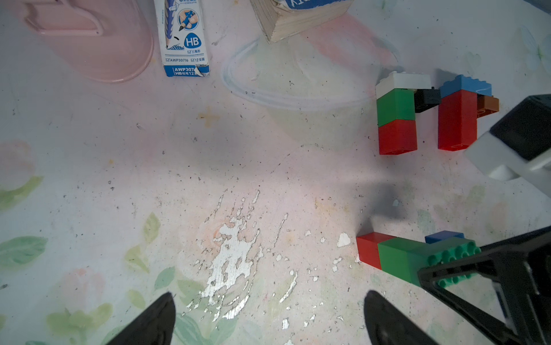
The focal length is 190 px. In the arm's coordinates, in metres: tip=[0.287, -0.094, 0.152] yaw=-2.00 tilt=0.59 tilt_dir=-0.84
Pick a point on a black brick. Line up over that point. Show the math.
Black brick: at (426, 99)
Going straight down, the gripper lands at: (238, 236)
Offset right in the image ≈ 0.253 m
Offset up in the image ≈ 0.170 m
Image right, in the arm's axes = (cos(yaw), sin(yaw)) = (cos(-2.00), sin(-2.00)) = (-0.416, -0.909)
Image up, in the arm's axes = (-sin(yaw), cos(yaw)) = (0.909, -0.416)
Move = offset right × image right + offset up × image up = 0.253 × (-0.416, -0.909) + 0.170 × (0.909, -0.416) = (0.049, -0.301) m
New position = tip + move = (0.287, -0.094) + (0.049, -0.301) = (0.336, -0.395) m
Length of the move = √(0.049² + (-0.301)²) = 0.305 m
Lined up before moving (within 0.02 m)? 0.305 ≥ 0.02, so no
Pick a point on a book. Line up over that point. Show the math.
Book: at (298, 18)
Going straight down, the gripper lands at: (238, 236)
Offset right in the image ≈ 0.065 m
Offset up in the image ≈ 0.243 m
Image right, in the arm's axes = (cos(yaw), sin(yaw)) = (cos(-2.00), sin(-2.00)) = (-0.416, -0.909)
Image up, in the arm's axes = (-sin(yaw), cos(yaw)) = (0.909, -0.416)
Move = offset right × image right + offset up × image up = 0.065 × (-0.416, -0.909) + 0.243 × (0.909, -0.416) = (0.194, -0.160) m
New position = tip + move = (0.287, -0.094) + (0.194, -0.160) = (0.481, -0.254) m
Length of the move = √(0.194² + (-0.160)²) = 0.251 m
Lined up before moving (within 0.02 m)? 0.251 ≥ 0.02, so no
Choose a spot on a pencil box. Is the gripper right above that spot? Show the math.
Pencil box: at (185, 38)
Going straight down, the gripper lands at: (238, 236)
Offset right in the image ≈ -0.061 m
Offset up in the image ≈ 0.208 m
Image right, in the arm's axes = (cos(yaw), sin(yaw)) = (cos(-2.00), sin(-2.00)) = (-0.416, -0.909)
Image up, in the arm's axes = (-sin(yaw), cos(yaw)) = (0.909, -0.416)
Move = offset right × image right + offset up × image up = -0.061 × (-0.416, -0.909) + 0.208 × (0.909, -0.416) = (0.214, -0.031) m
New position = tip + move = (0.287, -0.094) + (0.214, -0.031) = (0.501, -0.125) m
Length of the move = √(0.214² + (-0.031)²) = 0.216 m
Lined up (within 0.02 m)? 0.216 ≥ 0.02, so no
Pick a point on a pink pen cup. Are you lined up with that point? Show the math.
Pink pen cup: at (89, 38)
Going straight down, the gripper lands at: (238, 236)
Offset right in the image ≈ -0.124 m
Offset up in the image ≈ 0.162 m
Image right, in the arm's axes = (cos(yaw), sin(yaw)) = (cos(-2.00), sin(-2.00)) = (-0.416, -0.909)
Image up, in the arm's axes = (-sin(yaw), cos(yaw)) = (0.909, -0.416)
Move = offset right × image right + offset up × image up = -0.124 × (-0.416, -0.909) + 0.162 × (0.909, -0.416) = (0.199, 0.045) m
New position = tip + move = (0.287, -0.094) + (0.199, 0.045) = (0.486, -0.049) m
Length of the move = √(0.199² + 0.045²) = 0.204 m
Lined up (within 0.02 m)? 0.204 ≥ 0.02, so no
